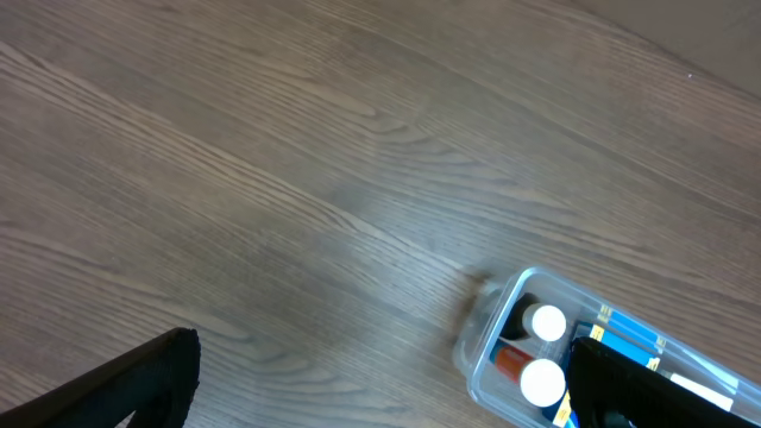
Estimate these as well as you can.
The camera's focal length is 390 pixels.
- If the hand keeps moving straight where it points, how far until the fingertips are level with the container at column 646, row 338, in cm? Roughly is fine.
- 20 cm
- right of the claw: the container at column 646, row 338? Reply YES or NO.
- YES
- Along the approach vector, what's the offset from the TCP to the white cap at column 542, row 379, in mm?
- 136 mm
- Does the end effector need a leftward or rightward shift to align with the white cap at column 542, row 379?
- Right
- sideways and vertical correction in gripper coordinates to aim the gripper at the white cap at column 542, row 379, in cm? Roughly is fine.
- 12 cm to the right, 17 cm down
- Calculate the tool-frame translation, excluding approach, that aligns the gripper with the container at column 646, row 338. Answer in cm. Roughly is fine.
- 25 cm to the right, 19 cm down
